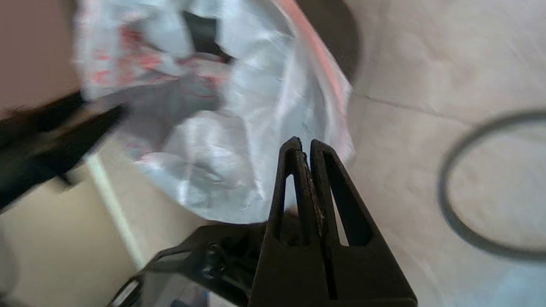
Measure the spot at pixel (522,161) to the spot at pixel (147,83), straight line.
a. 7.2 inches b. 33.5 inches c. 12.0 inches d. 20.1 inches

d

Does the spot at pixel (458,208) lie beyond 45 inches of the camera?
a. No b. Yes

a

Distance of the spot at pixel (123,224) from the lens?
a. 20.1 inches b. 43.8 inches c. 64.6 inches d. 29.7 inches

b

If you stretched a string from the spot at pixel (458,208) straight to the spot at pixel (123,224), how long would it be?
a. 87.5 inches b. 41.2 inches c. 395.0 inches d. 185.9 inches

b

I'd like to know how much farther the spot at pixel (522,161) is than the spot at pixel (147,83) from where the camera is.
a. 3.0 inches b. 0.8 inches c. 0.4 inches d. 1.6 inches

a

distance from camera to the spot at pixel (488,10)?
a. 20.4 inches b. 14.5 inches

b

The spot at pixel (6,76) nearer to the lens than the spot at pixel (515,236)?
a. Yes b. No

b

